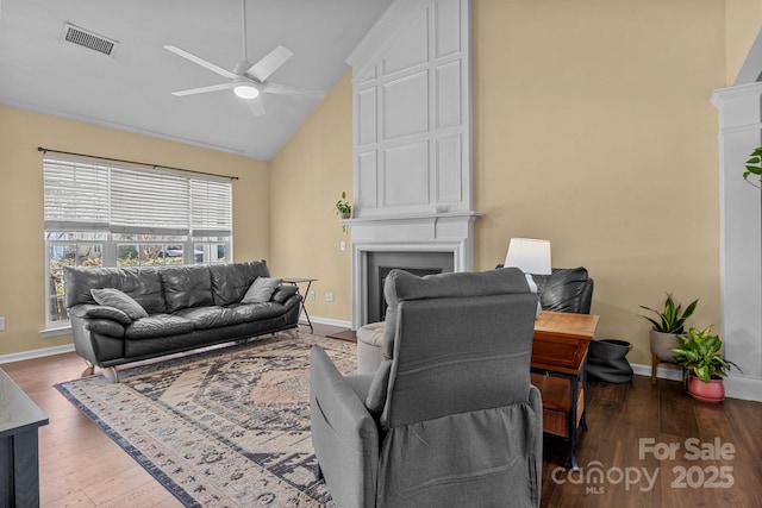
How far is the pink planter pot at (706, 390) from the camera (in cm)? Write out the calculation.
Opposite edges: (687, 387), (725, 391)
Real size ≈ 27.0 cm
Apparent size = √((725 − 687)² + (391 − 387)²) = 38 px
Focal length ≈ 400 px
Distance from the camera = focal length × real size / apparent size = 400 × 27.0 / 38 = 284.2 cm
